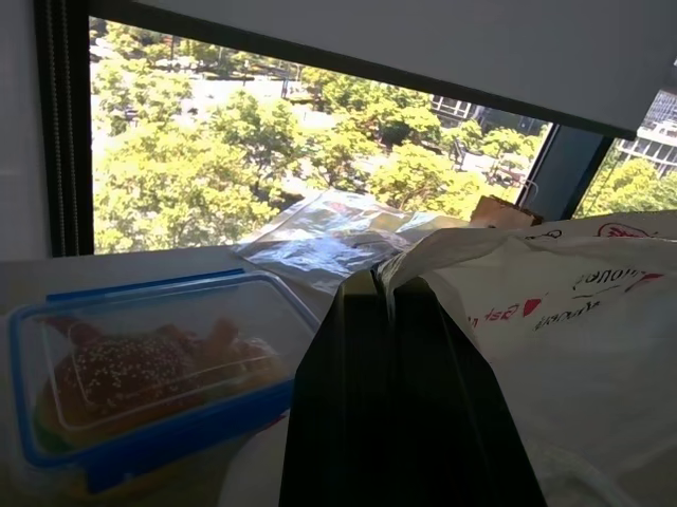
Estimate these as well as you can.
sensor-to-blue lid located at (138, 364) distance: 0.28 m
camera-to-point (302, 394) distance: 0.06 m
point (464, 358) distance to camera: 0.07 m
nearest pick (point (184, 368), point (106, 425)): point (106, 425)
